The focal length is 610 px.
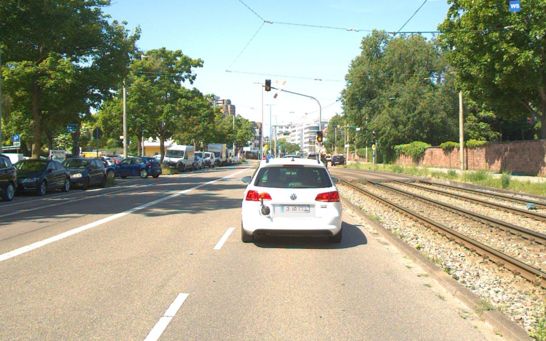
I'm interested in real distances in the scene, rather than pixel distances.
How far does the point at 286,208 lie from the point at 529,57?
89.8 feet

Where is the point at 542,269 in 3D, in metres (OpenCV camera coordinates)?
(3.43, 1.20, 7.62)

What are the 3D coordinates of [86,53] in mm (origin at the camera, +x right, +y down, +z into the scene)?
(-10557, -6325, 34673)

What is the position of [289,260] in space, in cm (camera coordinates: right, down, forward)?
(25, 126, 895)

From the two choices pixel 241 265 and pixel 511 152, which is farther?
pixel 511 152

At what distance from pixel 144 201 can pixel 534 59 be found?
21.9m

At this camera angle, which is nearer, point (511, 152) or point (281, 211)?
point (281, 211)

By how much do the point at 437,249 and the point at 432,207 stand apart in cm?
879

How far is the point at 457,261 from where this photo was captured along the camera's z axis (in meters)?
8.61

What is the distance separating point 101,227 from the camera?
1279 centimetres

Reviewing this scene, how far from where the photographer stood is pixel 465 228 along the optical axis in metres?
13.1

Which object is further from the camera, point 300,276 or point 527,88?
point 527,88

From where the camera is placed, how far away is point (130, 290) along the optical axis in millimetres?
6944

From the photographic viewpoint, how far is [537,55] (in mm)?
32234

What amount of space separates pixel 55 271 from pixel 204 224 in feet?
18.5

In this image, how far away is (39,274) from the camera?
7829mm

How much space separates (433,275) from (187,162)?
5361 cm

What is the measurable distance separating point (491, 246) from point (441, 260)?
1171 millimetres

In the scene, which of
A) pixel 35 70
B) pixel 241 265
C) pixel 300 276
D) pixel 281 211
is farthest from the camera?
pixel 35 70

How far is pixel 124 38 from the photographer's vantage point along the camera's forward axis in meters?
32.2

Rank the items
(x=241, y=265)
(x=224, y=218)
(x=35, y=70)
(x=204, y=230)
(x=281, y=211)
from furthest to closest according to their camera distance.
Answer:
(x=35, y=70) > (x=224, y=218) > (x=204, y=230) > (x=281, y=211) > (x=241, y=265)

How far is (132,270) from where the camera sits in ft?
26.7

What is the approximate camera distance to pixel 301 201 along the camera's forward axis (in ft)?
32.2
